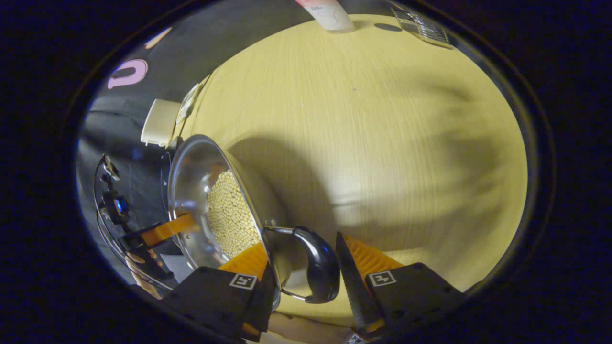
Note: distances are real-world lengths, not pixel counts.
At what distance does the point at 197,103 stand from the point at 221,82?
0.462ft

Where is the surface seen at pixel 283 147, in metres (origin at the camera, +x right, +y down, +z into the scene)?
(-0.027, -0.037, 0.176)

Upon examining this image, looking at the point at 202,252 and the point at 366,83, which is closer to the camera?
the point at 366,83

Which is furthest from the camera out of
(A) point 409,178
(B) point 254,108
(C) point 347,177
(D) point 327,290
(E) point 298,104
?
(B) point 254,108

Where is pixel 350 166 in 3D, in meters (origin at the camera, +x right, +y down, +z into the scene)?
(0.041, -0.010, 0.140)

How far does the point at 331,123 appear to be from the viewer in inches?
5.91

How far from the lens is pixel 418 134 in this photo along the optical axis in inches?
4.31

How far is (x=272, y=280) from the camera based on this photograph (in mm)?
82

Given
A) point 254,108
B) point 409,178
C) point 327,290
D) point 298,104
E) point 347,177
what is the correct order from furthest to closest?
point 254,108, point 298,104, point 347,177, point 409,178, point 327,290

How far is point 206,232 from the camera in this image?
0.237m

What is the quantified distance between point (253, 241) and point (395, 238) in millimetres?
173

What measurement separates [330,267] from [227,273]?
0.067 m

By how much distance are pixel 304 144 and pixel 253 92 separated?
6.20 inches

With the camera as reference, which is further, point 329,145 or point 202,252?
point 202,252

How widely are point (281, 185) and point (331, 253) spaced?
106 millimetres

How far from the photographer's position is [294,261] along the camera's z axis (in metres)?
0.159

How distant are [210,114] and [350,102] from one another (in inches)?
12.60

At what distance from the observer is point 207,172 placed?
0.220 metres

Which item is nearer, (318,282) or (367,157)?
(318,282)

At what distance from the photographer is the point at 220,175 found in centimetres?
21.7

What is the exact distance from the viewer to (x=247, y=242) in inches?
7.36

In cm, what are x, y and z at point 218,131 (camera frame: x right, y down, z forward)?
(-17.0, -9.8, 25.2)

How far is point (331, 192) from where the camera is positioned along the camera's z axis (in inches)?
5.80
